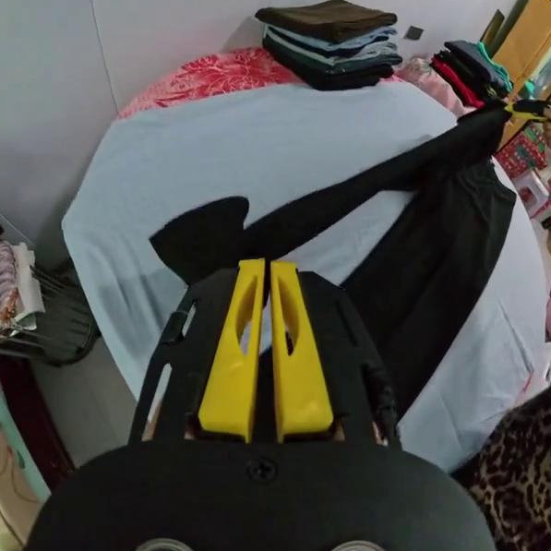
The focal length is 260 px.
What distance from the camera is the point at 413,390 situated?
1.179ft

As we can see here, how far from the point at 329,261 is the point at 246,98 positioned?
45.9 centimetres

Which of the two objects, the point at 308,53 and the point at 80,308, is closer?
the point at 308,53

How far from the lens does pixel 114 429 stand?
876 millimetres

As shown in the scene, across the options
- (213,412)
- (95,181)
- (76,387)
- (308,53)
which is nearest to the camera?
(213,412)

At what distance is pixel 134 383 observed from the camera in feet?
1.014

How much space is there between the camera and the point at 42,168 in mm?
570

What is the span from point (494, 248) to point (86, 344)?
146.9cm

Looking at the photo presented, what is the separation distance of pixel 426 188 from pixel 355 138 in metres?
0.203

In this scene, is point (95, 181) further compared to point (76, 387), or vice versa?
point (76, 387)

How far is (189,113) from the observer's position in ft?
1.626

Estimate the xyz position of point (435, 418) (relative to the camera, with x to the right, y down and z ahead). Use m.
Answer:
(0.271, 0.241, 0.353)

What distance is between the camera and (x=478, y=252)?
48.7 cm

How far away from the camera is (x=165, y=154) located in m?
0.441

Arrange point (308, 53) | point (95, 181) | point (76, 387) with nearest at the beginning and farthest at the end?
point (95, 181)
point (308, 53)
point (76, 387)

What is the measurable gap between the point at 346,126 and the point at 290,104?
0.492ft

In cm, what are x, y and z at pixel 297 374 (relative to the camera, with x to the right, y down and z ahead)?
(0.7, 2.9, 7.3)

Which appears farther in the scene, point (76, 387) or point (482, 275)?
point (76, 387)

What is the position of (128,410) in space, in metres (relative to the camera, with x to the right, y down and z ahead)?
(-0.620, 0.583, 0.916)

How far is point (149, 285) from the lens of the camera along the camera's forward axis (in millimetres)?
353

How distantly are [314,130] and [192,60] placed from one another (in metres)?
0.481

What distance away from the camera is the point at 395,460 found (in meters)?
0.048

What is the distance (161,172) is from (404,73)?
1.561 m
